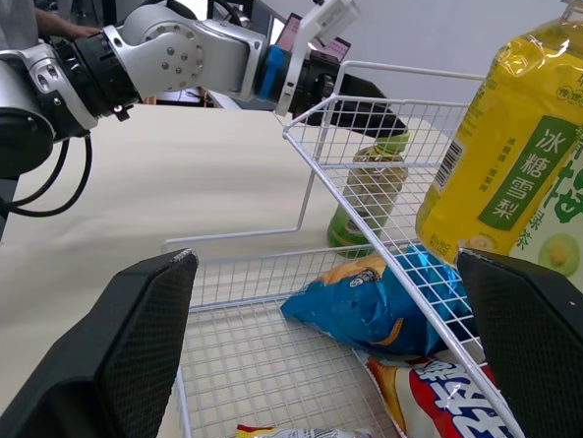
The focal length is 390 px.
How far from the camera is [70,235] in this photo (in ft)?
1.23

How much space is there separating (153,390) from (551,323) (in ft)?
0.24

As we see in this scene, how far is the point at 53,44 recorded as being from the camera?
292 millimetres

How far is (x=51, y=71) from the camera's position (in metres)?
0.28

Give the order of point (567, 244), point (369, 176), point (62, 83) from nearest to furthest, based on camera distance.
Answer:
1. point (567, 244)
2. point (62, 83)
3. point (369, 176)

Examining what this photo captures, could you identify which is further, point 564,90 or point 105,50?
point 105,50

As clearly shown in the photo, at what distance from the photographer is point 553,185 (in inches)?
6.22

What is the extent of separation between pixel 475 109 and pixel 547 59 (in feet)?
0.12

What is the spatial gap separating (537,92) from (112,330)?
181 millimetres

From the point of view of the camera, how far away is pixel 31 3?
89.4 cm

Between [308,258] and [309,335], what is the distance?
9.8cm

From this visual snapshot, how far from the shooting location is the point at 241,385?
283 mm

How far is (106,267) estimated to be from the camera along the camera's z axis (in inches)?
13.85

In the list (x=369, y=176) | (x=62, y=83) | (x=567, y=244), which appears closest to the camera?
(x=567, y=244)

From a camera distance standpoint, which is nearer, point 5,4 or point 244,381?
point 244,381

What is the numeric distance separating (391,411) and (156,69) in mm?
304

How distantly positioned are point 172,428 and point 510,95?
0.897 feet

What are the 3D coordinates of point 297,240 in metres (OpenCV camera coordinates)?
(0.007, 0.024, 0.432)

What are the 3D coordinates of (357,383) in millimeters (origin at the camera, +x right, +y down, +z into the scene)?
(51, 128, 296)

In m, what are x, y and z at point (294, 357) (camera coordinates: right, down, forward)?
(0.003, 0.112, 0.309)

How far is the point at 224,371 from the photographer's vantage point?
290 mm

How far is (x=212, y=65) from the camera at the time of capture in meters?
0.32

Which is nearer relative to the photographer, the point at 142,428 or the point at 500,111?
the point at 142,428
